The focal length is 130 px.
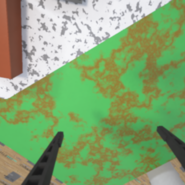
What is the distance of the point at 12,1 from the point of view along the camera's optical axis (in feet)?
0.554

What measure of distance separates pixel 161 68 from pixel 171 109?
0.314ft

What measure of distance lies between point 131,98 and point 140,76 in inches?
1.85

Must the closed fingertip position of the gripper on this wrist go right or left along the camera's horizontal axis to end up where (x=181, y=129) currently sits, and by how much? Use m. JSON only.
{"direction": "right", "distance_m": 0.182}

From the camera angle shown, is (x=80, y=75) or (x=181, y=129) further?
(x=181, y=129)

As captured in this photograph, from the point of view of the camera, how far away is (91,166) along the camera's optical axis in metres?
0.335

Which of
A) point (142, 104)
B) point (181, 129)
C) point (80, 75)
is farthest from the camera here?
point (181, 129)

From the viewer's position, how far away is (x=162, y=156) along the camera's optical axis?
325mm

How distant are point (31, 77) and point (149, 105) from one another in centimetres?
23.6

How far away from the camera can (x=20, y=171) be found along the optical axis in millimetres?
1257

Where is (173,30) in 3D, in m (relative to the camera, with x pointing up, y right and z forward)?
(0.100, 0.131, 0.206)

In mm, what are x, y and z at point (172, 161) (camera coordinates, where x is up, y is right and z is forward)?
(-664, 777, 1239)

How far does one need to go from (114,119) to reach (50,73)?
6.23 inches

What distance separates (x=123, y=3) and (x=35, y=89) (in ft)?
0.674

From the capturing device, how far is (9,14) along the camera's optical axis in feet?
0.549

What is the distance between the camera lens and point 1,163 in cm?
120.9

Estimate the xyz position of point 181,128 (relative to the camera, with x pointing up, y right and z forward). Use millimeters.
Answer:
(-82, 201, 289)

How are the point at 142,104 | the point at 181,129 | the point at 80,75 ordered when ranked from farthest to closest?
the point at 181,129
the point at 142,104
the point at 80,75

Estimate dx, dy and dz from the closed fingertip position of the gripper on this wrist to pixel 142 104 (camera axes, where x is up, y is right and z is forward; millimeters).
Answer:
(18, 83, 120)

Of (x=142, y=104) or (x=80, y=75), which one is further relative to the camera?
(x=142, y=104)

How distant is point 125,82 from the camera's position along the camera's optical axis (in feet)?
0.791

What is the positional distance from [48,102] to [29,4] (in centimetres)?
16.2

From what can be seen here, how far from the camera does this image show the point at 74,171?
1.120 ft

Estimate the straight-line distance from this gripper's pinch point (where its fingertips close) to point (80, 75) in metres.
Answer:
0.126

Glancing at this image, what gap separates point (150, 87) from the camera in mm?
246
